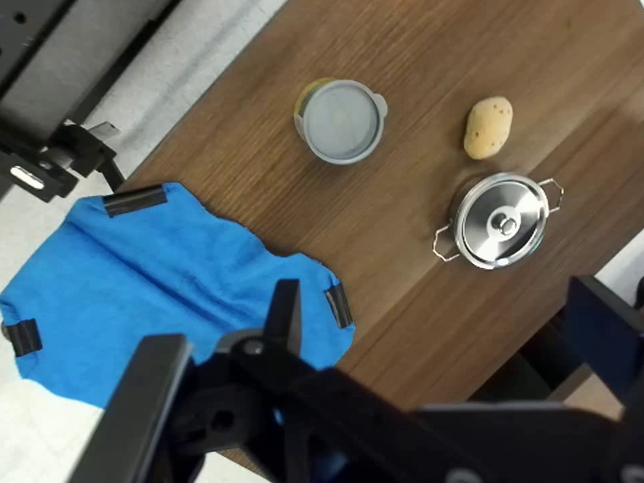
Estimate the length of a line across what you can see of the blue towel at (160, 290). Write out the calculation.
Actual size ≈ 29.2 cm
Edges: (2, 318), (320, 262)
Apparent size = sqrt((320 - 2)^2 + (318 - 262)^2) = 323 px
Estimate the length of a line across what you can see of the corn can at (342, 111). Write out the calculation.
Actual size ≈ 6.7 cm
Edges: (319, 158), (357, 82)
Apparent size = sqrt((357 - 319)^2 + (158 - 82)^2) = 85 px
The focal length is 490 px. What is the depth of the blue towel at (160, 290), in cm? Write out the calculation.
Distance from the camera = focal length * actual size / apparent size = 490 * 29.2 / 323 = 44.3 cm
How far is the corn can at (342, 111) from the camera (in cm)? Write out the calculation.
Distance from the camera = focal length * actual size / apparent size = 490 * 6.7 / 85 = 38.6 cm
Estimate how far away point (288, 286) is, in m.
0.147
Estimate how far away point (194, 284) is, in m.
0.462
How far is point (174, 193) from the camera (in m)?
0.430
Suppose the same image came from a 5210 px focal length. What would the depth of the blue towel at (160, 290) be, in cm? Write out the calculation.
Distance from the camera = focal length * actual size / apparent size = 5210 * 29.2 / 323 = 471.0 cm
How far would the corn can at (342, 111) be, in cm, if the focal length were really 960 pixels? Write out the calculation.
Distance from the camera = focal length * actual size / apparent size = 960 * 6.7 / 85 = 75.7 cm
